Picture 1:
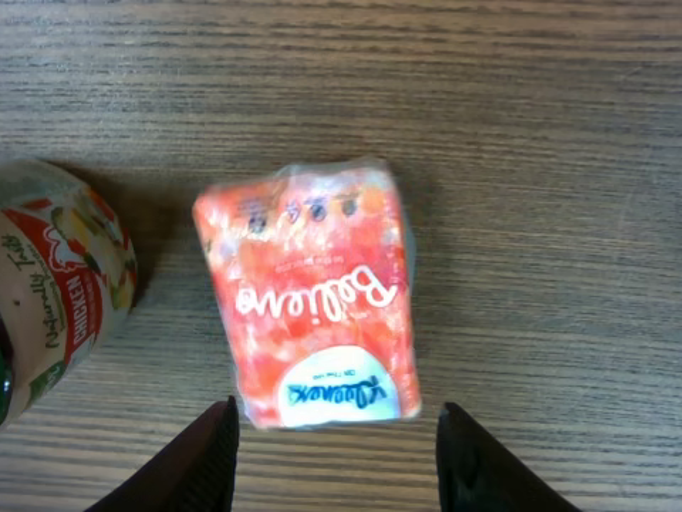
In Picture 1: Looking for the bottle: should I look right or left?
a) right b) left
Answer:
b
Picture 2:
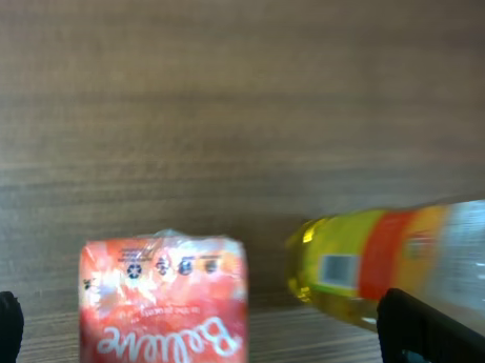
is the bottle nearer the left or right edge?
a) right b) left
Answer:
a
